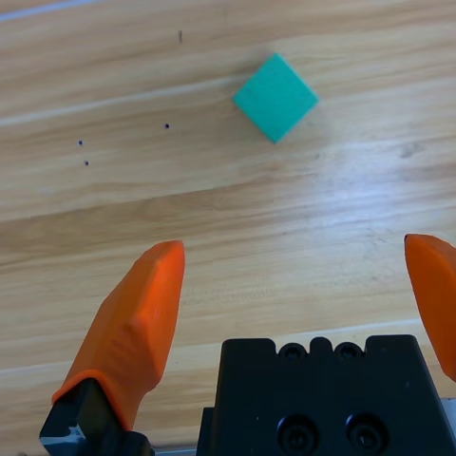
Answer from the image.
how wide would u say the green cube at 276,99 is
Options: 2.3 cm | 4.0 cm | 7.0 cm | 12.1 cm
4.0 cm
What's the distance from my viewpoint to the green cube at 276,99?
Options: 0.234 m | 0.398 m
0.234 m
